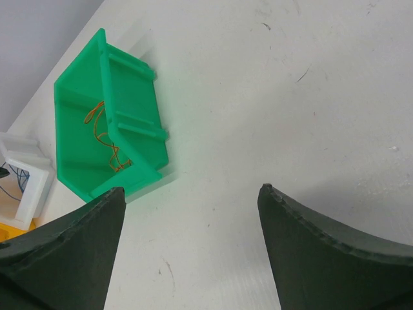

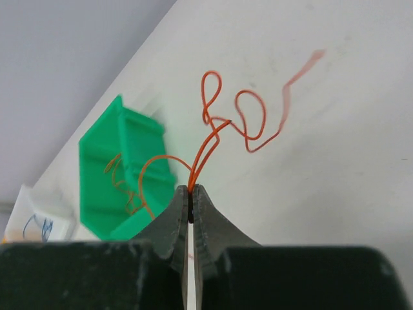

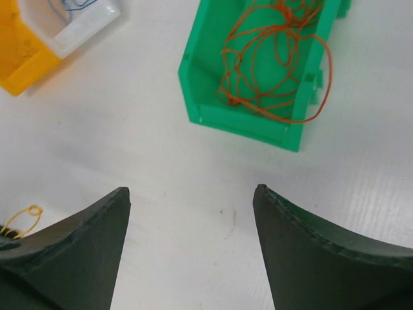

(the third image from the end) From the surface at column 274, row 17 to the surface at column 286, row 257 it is 23.8 centimeters.
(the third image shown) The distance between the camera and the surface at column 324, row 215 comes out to 28.0 centimeters.
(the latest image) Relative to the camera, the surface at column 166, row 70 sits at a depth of 36.5 centimeters.
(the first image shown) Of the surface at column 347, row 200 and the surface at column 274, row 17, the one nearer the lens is the surface at column 347, row 200.
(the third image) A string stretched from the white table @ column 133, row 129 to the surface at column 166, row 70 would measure 9.0 centimeters.
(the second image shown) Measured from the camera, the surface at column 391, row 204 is 21.5 centimeters away.
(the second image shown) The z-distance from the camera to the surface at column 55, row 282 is 3.0 centimeters.
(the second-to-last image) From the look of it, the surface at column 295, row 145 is 27.9 centimeters from the camera.
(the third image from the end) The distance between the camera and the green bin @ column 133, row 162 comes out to 28.2 centimeters.
